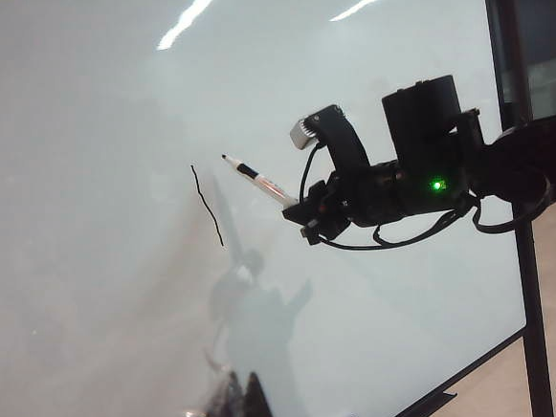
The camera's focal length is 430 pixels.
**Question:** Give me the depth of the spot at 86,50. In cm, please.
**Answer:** around 48.7 cm

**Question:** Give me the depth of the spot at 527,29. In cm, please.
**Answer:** around 331.5 cm

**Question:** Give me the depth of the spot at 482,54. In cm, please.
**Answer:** around 80.7 cm

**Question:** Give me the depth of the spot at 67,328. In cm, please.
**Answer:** around 49.6 cm

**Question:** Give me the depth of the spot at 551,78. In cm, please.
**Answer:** around 351.4 cm

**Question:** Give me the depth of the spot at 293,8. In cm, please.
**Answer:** around 61.0 cm

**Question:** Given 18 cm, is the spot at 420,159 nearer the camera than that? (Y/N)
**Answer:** N

